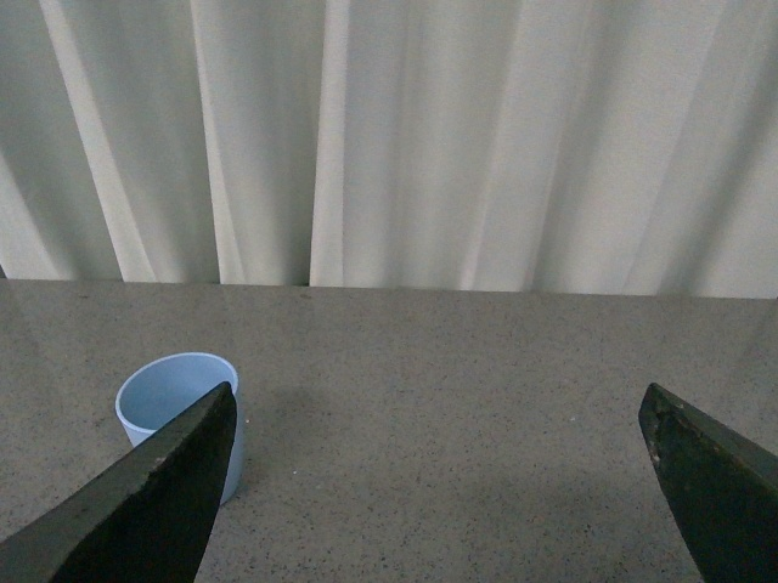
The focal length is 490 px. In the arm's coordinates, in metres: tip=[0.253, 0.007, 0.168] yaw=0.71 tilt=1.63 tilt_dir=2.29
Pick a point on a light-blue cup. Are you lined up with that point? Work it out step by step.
Light-blue cup: pixel (159, 394)
Where the gripper would land if lowered vertically: below the picture
Gap right in the picture ≈ -0.177 m
Gap up in the picture ≈ 0.210 m
Picture right, in the arm's axes = (cos(yaw), sin(yaw)) = (cos(0.71), sin(0.71)) = (0.758, 0.652)
Picture up, in the arm's axes = (-sin(yaw), cos(yaw)) = (-0.652, 0.758)
Move = gap right × picture right + gap up × picture up = -0.177 × (0.758, 0.652) + 0.210 × (-0.652, 0.758) = (-0.271, 0.044) m
Target = tip + move = (0.253, 0.007) + (-0.271, 0.044) = (-0.018, 0.051) m
Distance to move = √((-0.271)² + 0.044²) = 0.275 m
Lined up (within 0.02 m)? 0.275 ≥ 0.02, so no
